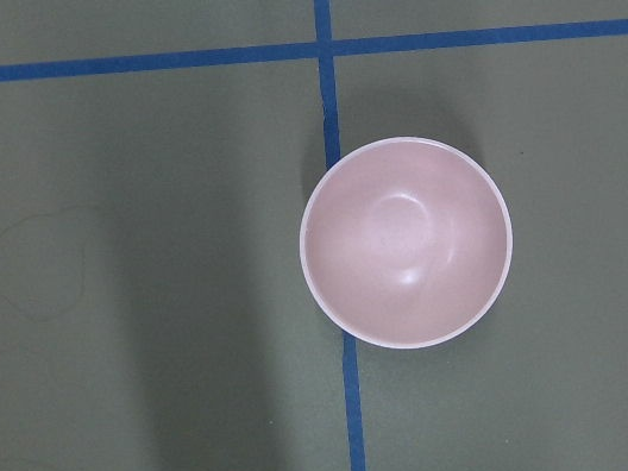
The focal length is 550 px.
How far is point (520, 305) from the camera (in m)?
0.380
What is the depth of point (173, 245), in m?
0.367
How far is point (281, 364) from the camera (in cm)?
37.6
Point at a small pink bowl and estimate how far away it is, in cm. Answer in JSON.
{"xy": [407, 242], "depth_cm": 36.5}
